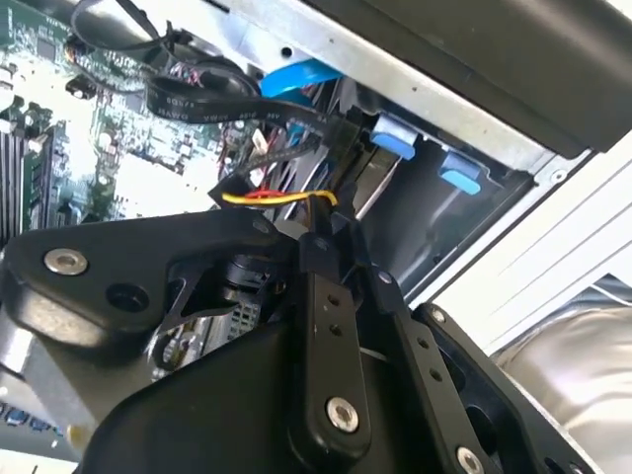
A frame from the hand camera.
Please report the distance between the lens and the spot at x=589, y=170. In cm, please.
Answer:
32.9 centimetres.
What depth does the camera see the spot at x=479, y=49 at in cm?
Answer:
11.0 centimetres.
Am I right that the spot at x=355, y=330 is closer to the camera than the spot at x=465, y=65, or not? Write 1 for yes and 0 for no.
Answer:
1
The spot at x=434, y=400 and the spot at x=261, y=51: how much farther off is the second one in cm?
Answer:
10.3 centimetres.
